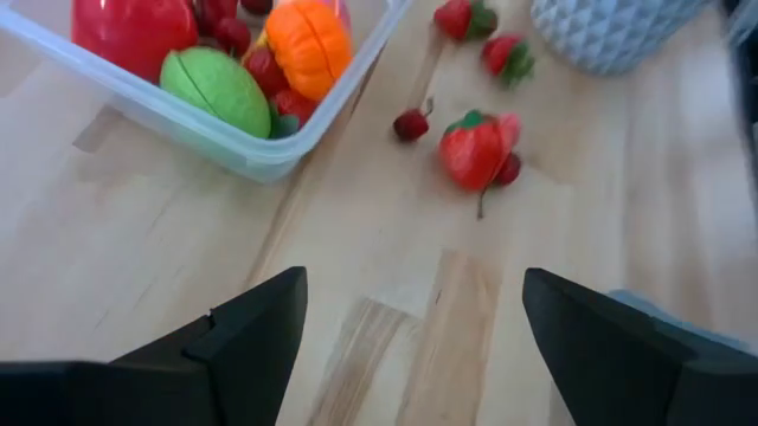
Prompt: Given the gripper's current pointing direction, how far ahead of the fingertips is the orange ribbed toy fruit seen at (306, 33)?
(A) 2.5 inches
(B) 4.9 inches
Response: (B)

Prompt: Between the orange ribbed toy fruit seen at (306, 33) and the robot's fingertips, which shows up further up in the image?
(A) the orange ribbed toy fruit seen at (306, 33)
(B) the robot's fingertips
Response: (A)

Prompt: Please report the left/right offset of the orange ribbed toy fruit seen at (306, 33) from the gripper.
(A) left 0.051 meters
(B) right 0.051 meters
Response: (A)

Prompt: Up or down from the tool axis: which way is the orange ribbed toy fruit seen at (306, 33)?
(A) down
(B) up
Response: (B)

